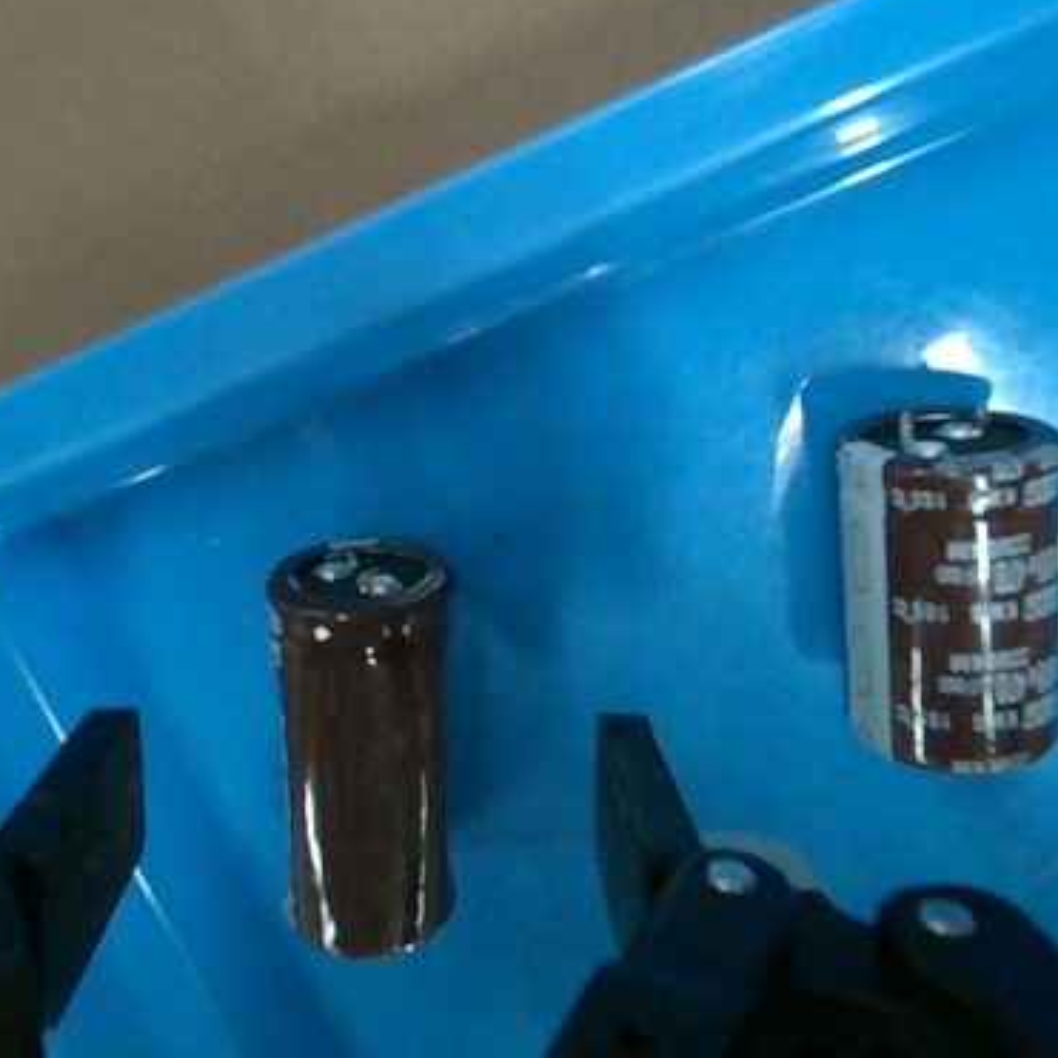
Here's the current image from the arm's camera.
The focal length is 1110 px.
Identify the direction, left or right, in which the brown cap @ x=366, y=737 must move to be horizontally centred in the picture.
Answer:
Right.
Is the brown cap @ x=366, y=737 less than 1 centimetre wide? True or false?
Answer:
False.
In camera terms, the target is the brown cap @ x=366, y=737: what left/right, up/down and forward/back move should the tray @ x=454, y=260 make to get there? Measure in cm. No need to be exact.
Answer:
1 centimetre to the left; 7 centimetres down; 2 centimetres forward.
